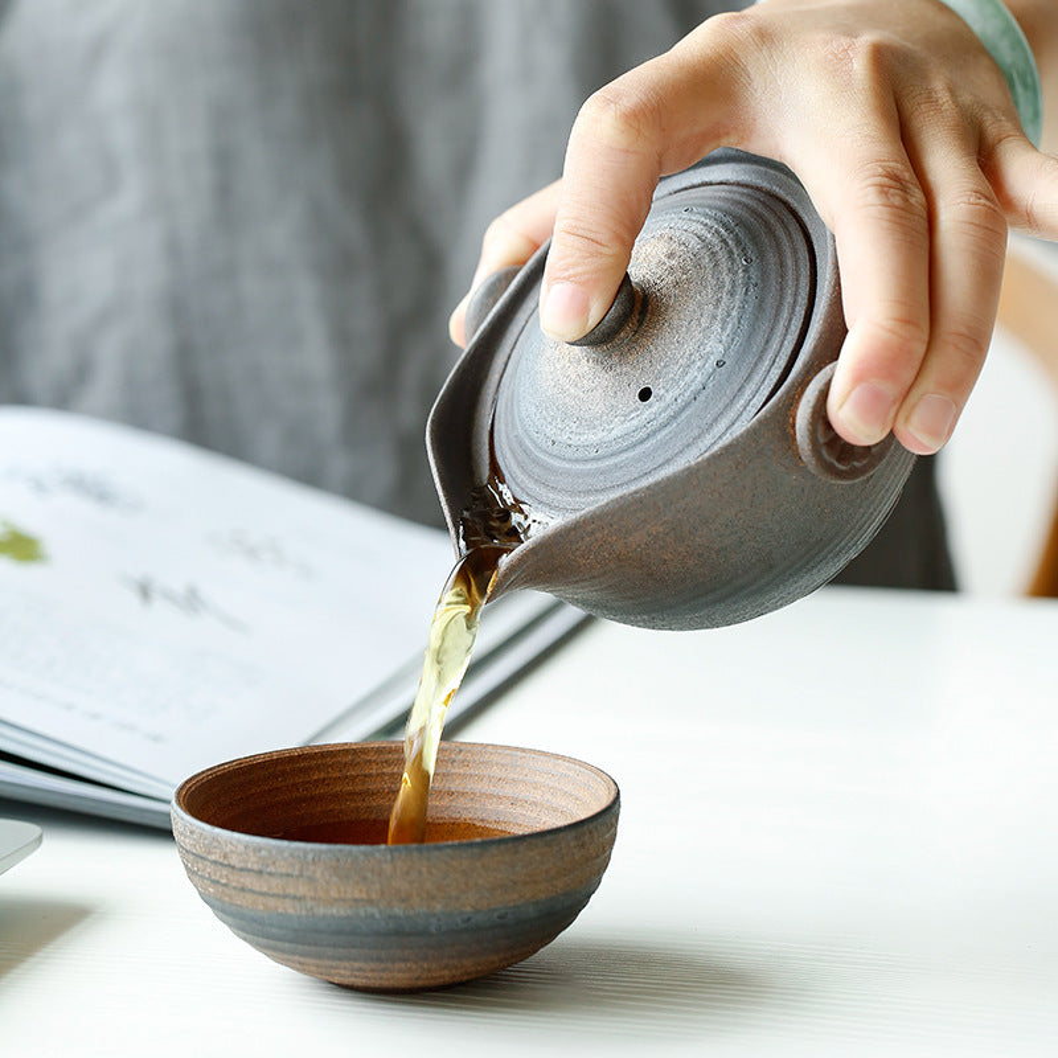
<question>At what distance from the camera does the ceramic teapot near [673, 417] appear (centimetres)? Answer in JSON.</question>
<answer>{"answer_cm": 44.4}</answer>
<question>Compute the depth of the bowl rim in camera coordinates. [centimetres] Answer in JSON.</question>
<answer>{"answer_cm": 38.0}</answer>
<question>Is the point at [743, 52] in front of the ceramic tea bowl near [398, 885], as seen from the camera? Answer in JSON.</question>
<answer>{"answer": false}</answer>
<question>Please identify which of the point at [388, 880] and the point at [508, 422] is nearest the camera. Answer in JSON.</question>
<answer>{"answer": "point at [388, 880]"}</answer>
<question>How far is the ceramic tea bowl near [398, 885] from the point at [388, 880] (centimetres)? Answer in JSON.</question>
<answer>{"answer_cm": 0.2}</answer>
